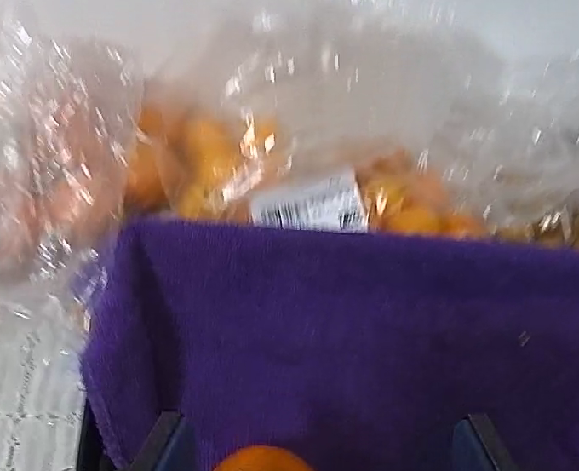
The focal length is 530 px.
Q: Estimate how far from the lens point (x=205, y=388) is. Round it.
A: 22 cm
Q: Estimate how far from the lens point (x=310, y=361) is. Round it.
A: 23 cm
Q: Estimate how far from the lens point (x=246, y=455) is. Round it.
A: 17 cm
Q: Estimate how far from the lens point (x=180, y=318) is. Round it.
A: 23 cm
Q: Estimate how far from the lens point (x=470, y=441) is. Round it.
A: 10 cm
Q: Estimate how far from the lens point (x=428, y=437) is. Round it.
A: 21 cm
